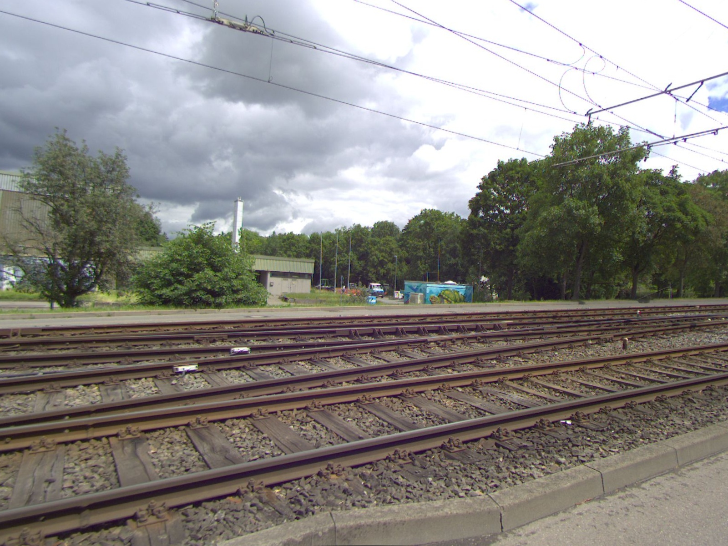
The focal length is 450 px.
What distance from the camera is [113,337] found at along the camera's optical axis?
26.5 ft

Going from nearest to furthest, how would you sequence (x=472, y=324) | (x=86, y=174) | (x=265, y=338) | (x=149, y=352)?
(x=149, y=352), (x=265, y=338), (x=472, y=324), (x=86, y=174)

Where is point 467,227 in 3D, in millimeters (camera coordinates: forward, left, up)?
(40037, -9296, 3905)

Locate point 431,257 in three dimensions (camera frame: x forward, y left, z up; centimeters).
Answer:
(7775, -1167, 259)

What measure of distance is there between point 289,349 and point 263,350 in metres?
0.50

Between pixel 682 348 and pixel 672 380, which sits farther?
pixel 682 348

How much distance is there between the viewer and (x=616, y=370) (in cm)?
710

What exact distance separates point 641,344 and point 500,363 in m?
4.40

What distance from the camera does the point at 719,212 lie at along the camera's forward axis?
33.6 metres

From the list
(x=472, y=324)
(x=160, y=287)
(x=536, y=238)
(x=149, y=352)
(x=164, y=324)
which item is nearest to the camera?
(x=149, y=352)

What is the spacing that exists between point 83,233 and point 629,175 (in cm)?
2762

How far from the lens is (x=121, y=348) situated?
768 cm

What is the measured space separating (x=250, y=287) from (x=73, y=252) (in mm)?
8912

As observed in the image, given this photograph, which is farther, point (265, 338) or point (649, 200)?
point (649, 200)

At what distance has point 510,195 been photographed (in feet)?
140

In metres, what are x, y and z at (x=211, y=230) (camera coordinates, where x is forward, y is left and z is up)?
(16.95, 5.73, 1.52)

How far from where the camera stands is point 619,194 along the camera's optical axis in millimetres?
25032

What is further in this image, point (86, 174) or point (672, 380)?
point (86, 174)

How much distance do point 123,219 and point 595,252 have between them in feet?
92.5

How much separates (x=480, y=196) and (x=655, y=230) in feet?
47.1

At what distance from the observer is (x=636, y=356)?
26.6 ft

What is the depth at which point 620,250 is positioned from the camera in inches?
1147

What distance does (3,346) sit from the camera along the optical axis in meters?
7.40
